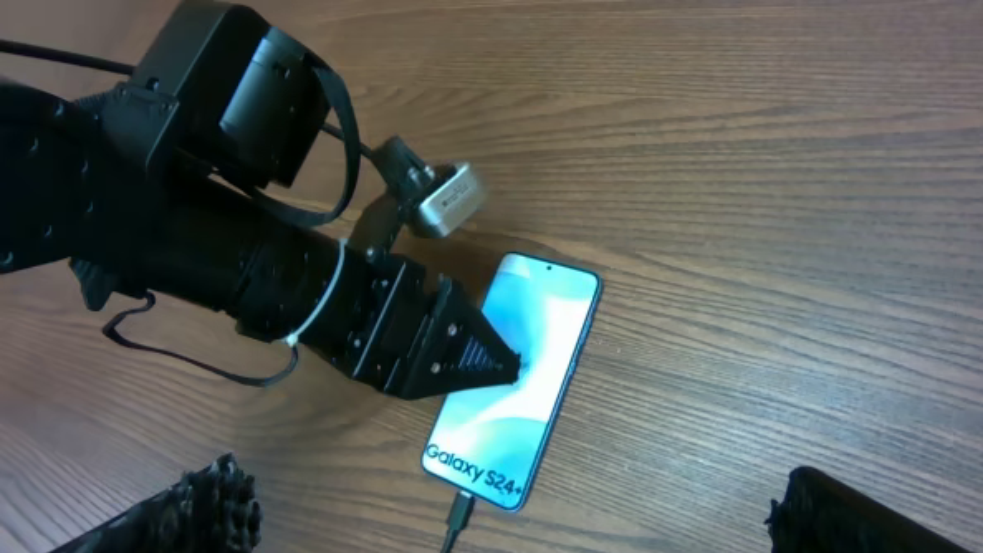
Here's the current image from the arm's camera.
Query: Tell me the gap between the fingertips and the phone seen at <490, 432>.
Result: 256 mm
